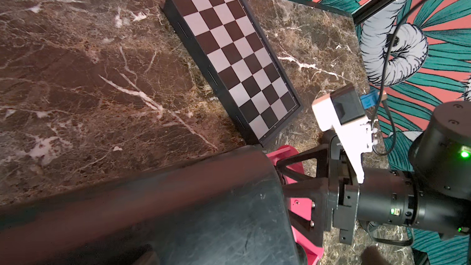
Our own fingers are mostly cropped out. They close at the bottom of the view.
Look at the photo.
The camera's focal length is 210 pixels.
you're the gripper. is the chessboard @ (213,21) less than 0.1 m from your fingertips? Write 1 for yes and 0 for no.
0
